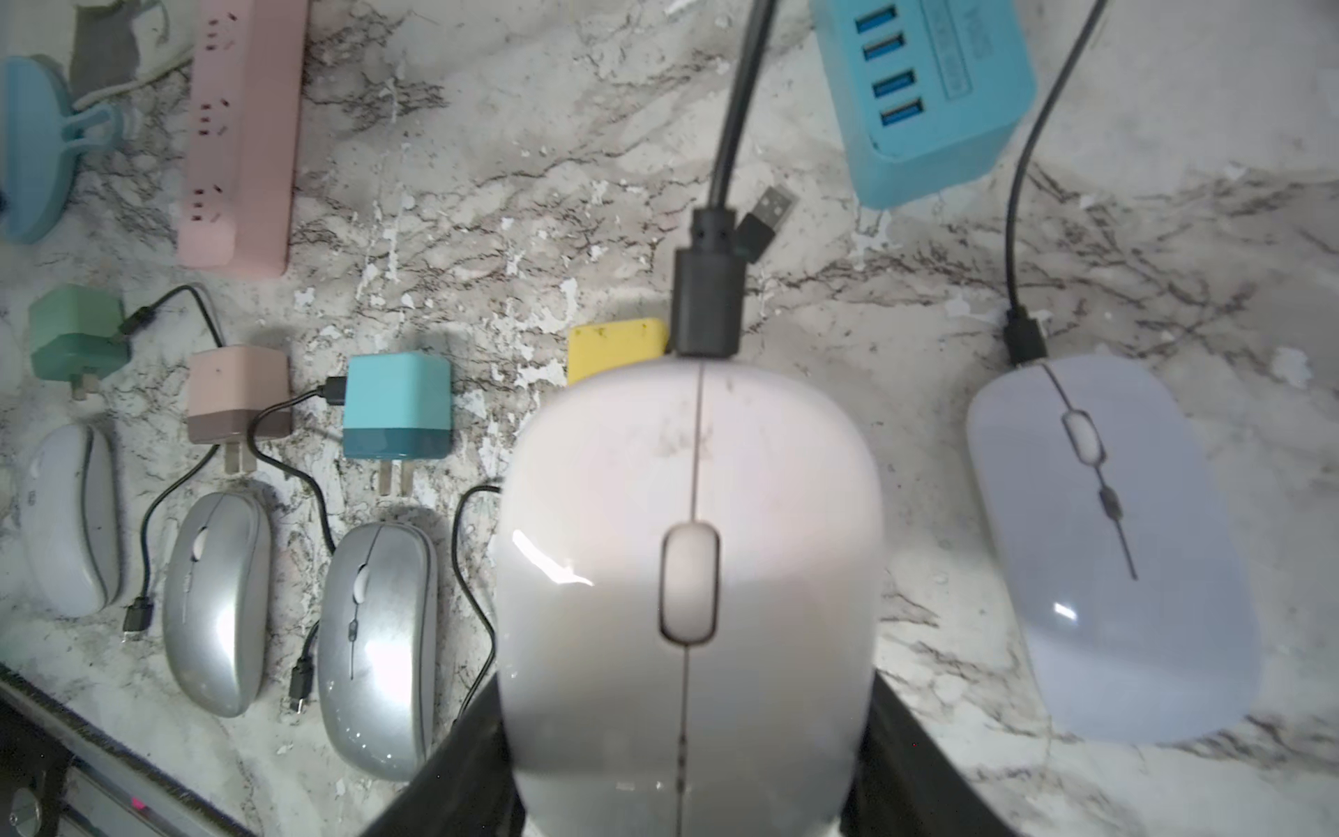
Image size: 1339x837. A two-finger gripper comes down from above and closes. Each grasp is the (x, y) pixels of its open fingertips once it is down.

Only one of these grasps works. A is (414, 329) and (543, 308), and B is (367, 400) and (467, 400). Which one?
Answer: B

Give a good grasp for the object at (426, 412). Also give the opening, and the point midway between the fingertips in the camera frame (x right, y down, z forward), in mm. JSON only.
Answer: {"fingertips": [[388, 335], [443, 487]], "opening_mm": 77, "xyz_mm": [-124, -3, 225]}

